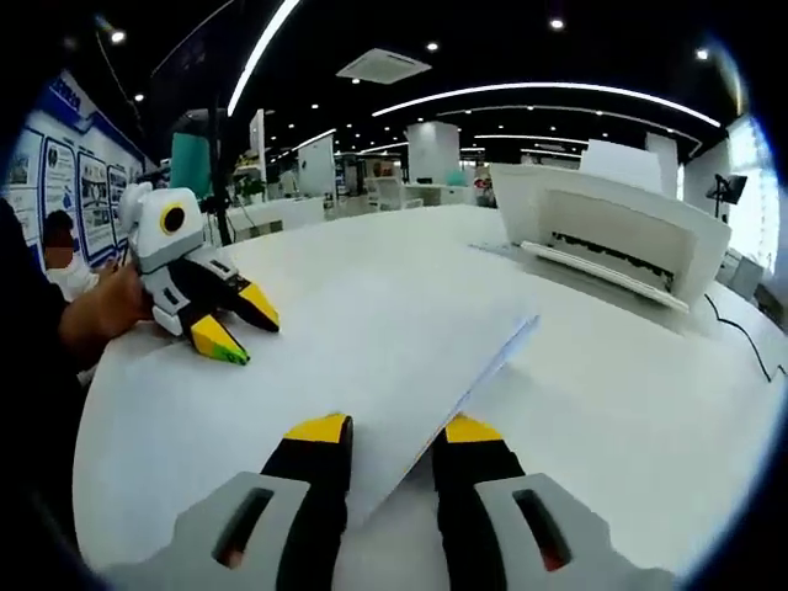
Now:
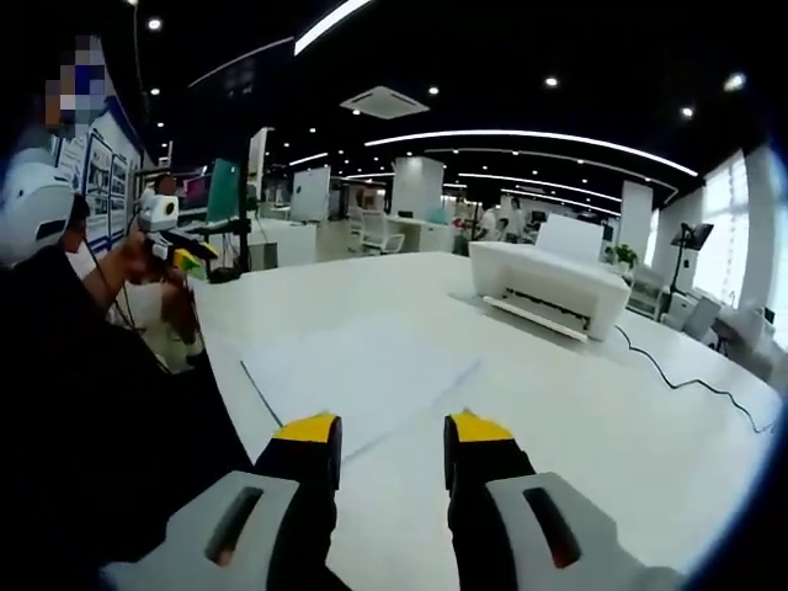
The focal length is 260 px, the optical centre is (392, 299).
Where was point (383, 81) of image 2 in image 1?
[376, 43]
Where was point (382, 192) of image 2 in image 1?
[398, 163]
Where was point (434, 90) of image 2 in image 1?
[432, 46]
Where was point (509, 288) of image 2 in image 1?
[555, 233]
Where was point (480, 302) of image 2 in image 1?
[518, 252]
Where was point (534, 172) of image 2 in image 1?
[553, 129]
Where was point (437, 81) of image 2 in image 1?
[435, 36]
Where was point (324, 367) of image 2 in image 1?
[198, 391]
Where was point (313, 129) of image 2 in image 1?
[315, 106]
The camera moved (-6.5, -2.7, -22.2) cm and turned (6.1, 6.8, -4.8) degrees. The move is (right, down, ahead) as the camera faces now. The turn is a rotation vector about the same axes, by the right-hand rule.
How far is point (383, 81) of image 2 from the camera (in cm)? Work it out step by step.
In image 1: (376, 43)
Lens distortion: too large to triangulate
Estimated depth: about 228.1 cm
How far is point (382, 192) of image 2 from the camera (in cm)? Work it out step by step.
In image 1: (398, 163)
Lens distortion: too large to triangulate
Estimated depth: about 552.3 cm
